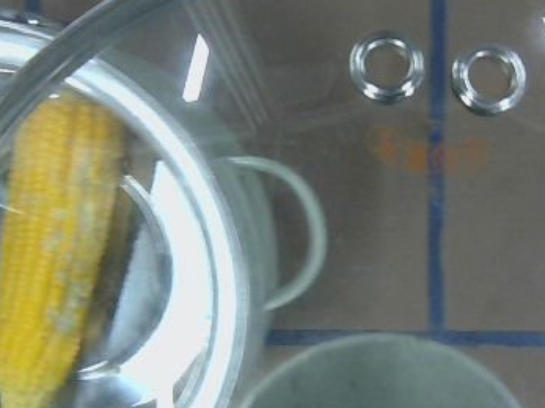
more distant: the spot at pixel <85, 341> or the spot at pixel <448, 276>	The spot at pixel <448, 276>
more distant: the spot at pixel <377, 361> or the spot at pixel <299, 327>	The spot at pixel <299, 327>
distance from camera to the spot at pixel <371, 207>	17.6 inches
